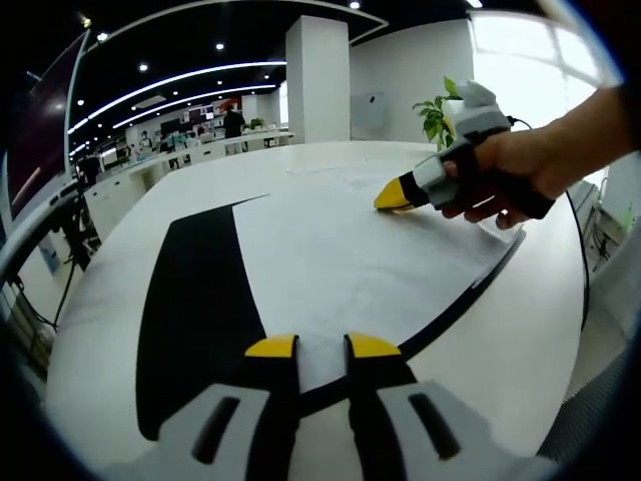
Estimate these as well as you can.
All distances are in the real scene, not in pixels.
- How far is pixel (319, 133) away from pixel (314, 211)?
- 277cm.
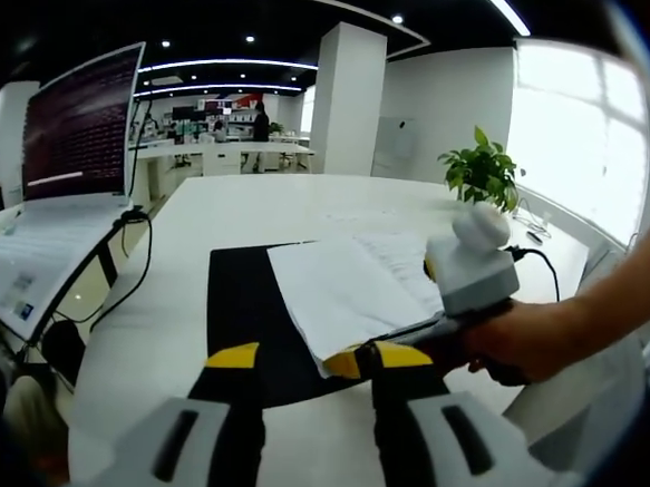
- How far is pixel (483, 236) away from pixel (498, 167)?
- 90cm.
